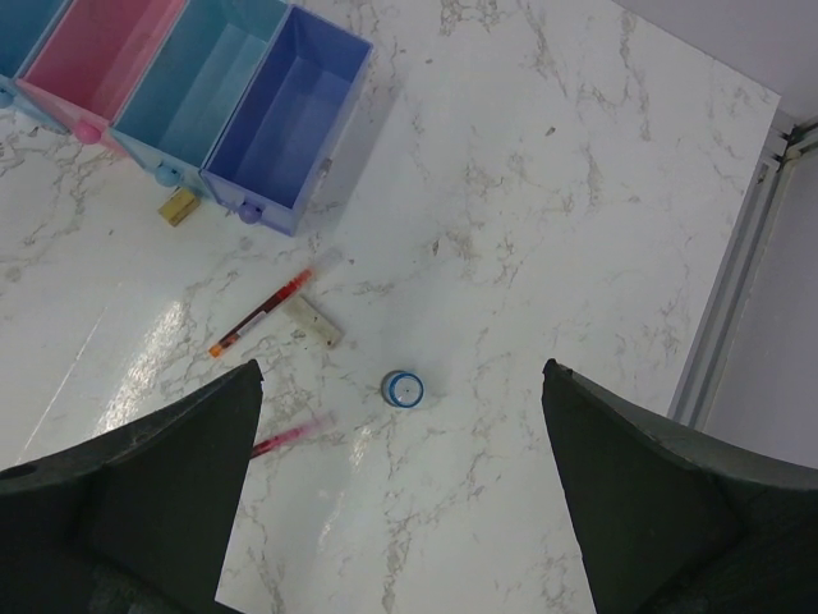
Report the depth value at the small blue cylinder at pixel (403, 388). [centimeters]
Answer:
39.4 cm.
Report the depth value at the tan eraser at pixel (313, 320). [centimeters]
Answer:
44.3 cm.
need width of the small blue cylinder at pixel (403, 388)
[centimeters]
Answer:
3.5 cm.
